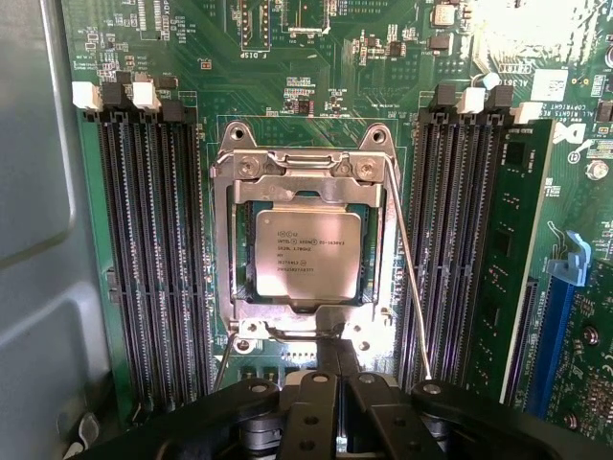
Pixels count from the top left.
How wide is the cpu where the fingers would close on it (inches)? Just the number. Answer: 1.8
How far does the camera sit from the metal-framed socket (inches)? Just the number. Answer: 6.3
Tell me how far into the scene the green motherboard sits, measured from the camera. Report lengths in inches. Just the number. Answer: 5.7
